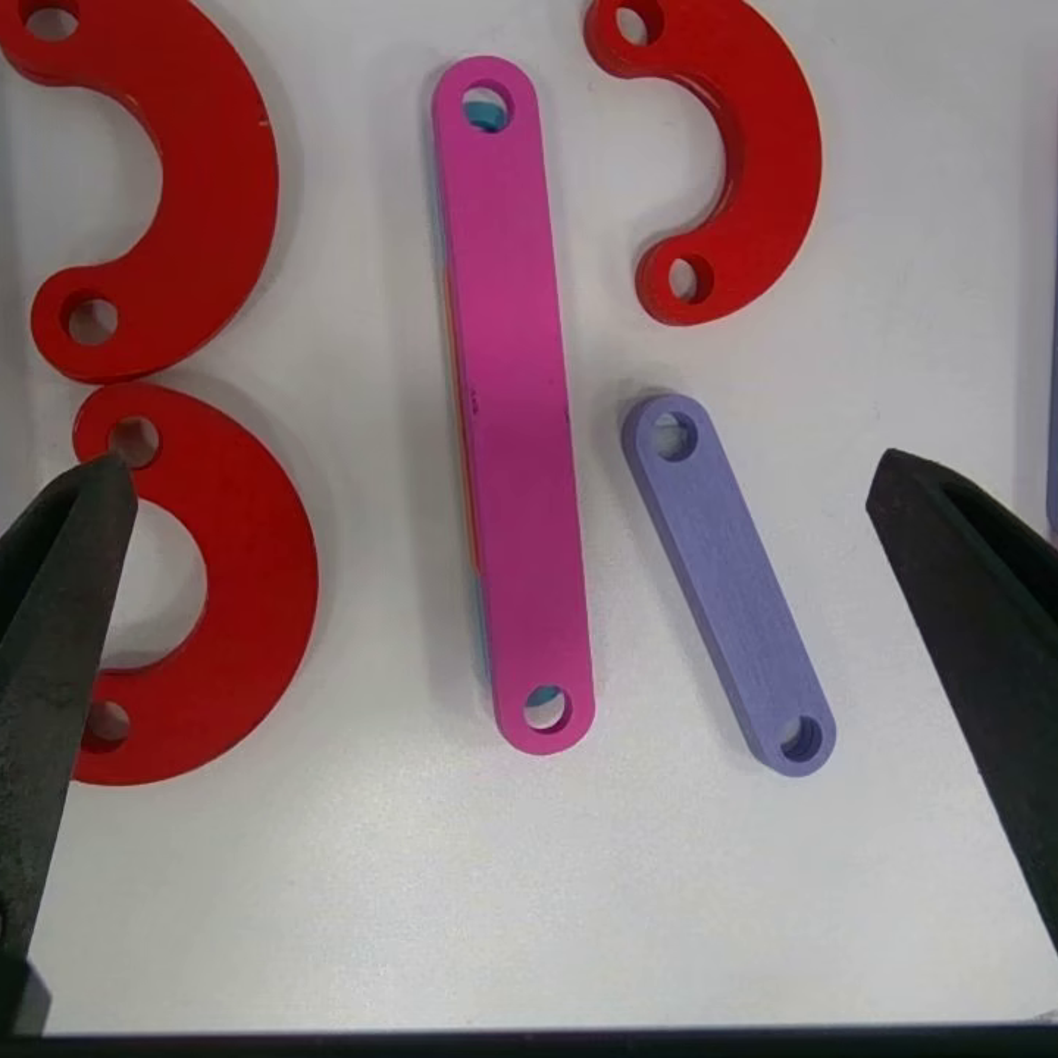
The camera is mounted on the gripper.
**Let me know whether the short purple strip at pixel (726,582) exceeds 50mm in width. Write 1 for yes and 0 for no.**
0

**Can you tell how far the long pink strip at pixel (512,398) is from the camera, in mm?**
182mm.

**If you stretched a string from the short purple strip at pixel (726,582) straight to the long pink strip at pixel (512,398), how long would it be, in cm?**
6.0cm.

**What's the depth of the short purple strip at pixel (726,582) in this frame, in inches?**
7.7in.

